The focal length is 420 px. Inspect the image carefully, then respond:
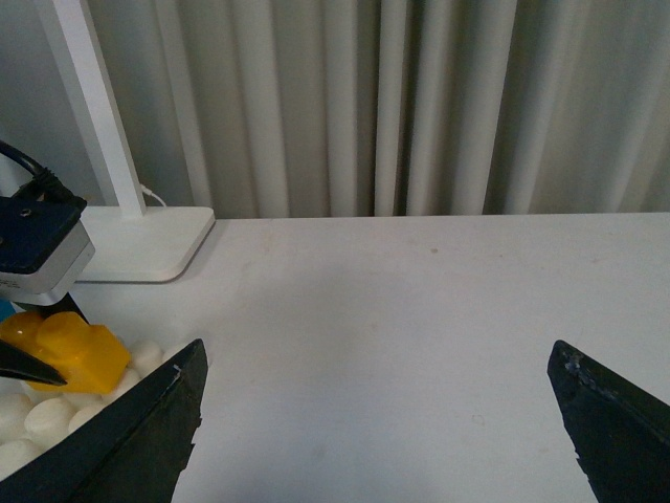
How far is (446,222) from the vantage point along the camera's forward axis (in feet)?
1.804

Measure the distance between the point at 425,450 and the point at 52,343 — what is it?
9.32 inches

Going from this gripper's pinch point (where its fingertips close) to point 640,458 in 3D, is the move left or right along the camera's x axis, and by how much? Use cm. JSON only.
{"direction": "right", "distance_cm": 4.6}

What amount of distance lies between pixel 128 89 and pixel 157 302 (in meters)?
0.312

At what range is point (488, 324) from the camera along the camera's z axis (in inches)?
14.74

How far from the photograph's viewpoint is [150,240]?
480 millimetres

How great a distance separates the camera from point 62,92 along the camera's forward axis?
1.782ft

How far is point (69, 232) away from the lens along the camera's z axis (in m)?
0.225

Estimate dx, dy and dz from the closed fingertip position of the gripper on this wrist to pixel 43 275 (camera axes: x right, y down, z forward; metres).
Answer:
(-0.155, -0.013, 0.108)

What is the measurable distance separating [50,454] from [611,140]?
2.206ft

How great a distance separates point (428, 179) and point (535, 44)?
0.657ft

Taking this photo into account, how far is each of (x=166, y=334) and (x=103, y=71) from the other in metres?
0.288

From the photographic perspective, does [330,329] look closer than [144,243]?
Yes

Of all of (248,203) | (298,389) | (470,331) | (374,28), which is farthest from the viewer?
(248,203)

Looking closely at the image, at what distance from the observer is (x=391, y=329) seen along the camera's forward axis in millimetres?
371

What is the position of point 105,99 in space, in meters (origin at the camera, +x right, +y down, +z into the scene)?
(-0.248, -0.170, 0.445)

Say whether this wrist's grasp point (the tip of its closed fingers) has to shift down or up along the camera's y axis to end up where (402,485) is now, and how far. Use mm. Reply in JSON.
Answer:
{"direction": "down", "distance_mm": 116}

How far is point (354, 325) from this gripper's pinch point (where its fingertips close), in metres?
0.280

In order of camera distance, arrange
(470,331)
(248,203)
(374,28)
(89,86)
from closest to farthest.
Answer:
(470,331), (89,86), (374,28), (248,203)

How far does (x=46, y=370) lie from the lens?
0.242 m

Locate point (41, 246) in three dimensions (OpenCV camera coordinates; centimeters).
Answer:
(-14.9, -0.5, 20.9)

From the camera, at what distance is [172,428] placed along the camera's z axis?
0.082m

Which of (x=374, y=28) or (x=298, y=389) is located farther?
(x=374, y=28)

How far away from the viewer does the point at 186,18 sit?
49.0cm

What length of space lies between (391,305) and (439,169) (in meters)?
0.256

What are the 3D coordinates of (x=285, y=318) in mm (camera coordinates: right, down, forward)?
(-47, 57, 387)

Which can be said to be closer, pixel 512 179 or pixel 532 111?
pixel 532 111
